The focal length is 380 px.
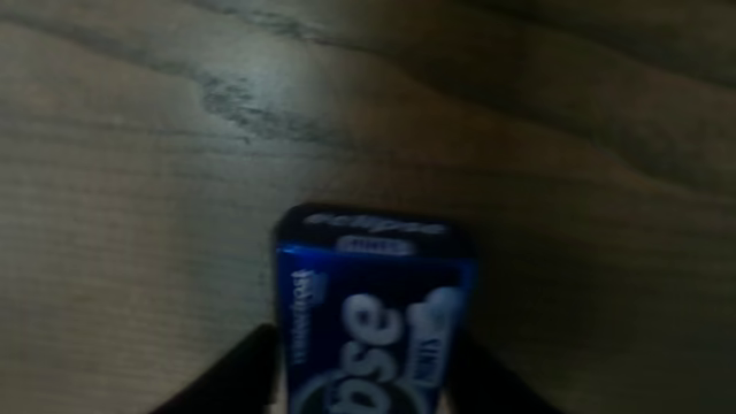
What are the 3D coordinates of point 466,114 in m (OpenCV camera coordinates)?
(0.022, -0.021, 0.081)

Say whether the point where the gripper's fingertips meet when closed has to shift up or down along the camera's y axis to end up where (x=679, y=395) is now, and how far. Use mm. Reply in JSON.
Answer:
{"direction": "down", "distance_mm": 20}

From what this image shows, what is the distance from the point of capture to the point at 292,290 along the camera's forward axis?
0.071 m

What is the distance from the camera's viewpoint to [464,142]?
83 mm

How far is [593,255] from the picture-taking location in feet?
0.295

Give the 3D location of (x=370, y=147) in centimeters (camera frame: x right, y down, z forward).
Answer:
(0.1, -1.4, 8.4)

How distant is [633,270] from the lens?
9.1cm

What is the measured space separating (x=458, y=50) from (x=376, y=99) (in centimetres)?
1.9

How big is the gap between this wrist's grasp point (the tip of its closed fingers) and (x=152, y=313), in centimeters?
5.9

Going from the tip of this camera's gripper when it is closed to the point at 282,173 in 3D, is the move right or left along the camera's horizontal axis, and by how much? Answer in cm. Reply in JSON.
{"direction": "left", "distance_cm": 2.0}

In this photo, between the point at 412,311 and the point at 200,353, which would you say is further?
the point at 200,353

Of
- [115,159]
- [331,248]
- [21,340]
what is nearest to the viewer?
[331,248]

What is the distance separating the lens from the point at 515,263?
0.301ft

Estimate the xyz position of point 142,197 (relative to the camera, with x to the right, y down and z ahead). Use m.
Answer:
(-0.055, -0.003, 0.092)

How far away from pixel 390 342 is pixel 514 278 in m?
0.040

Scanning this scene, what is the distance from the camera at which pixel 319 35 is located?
7.7cm

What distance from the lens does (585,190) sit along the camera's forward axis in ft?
0.278

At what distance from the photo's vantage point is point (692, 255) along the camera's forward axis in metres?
0.088

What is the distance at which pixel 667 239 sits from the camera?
0.088m

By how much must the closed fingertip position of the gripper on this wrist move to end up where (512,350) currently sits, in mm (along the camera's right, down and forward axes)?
(39, 7, 1)

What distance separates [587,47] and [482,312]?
6.4cm

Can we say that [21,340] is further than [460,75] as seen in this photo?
Yes

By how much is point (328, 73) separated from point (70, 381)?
12.0 centimetres

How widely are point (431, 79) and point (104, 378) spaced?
126mm

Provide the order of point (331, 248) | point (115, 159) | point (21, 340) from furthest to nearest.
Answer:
1. point (21, 340)
2. point (115, 159)
3. point (331, 248)
